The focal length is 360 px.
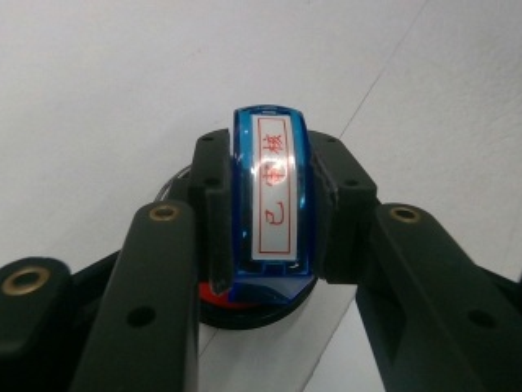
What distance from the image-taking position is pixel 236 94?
177 mm

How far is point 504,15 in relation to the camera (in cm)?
24.2

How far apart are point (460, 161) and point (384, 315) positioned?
0.449ft

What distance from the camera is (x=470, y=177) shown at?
0.181 meters

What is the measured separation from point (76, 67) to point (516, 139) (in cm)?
23.2

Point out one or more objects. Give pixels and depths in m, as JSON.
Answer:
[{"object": "blue stamp", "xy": [271, 191], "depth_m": 0.092}]

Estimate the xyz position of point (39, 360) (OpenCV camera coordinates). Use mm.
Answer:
(-33, 24, 50)

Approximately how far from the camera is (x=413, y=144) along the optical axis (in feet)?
0.601

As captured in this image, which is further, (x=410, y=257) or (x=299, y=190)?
(x=299, y=190)

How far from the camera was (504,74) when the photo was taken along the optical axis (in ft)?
0.715

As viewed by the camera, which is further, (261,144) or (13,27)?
(13,27)

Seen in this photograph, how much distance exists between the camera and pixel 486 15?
0.783ft

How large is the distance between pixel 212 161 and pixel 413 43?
179 mm

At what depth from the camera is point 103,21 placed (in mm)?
183

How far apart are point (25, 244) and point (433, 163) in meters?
0.186

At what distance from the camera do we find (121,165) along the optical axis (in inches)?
5.93

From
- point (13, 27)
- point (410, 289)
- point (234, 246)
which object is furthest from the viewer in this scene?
point (13, 27)

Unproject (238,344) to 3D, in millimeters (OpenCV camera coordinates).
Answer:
(-8, 54, 130)
